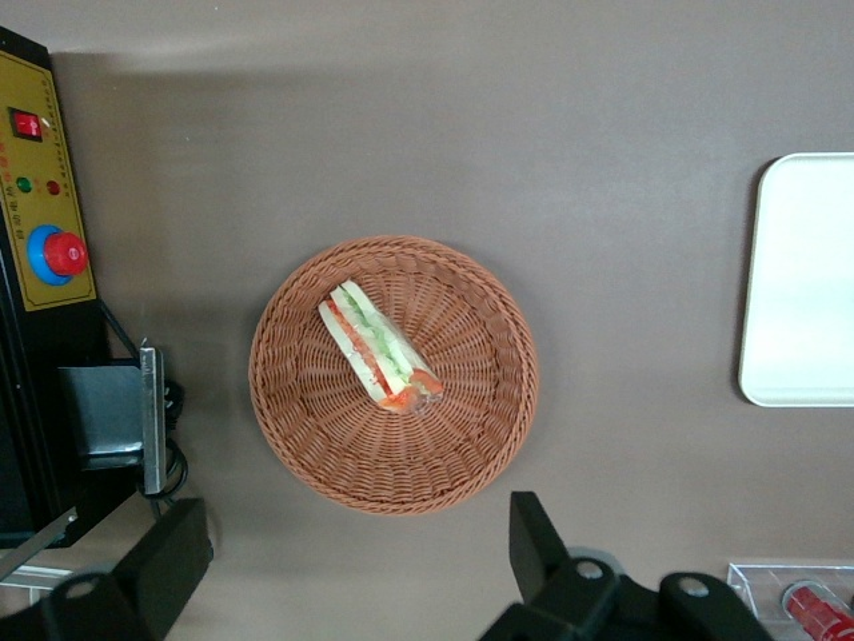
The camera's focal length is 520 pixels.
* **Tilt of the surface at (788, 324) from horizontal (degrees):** 1
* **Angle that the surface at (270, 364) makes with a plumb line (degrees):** 30
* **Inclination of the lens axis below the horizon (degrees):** 80
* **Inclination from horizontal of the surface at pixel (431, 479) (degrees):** 54
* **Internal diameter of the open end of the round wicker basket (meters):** 0.27
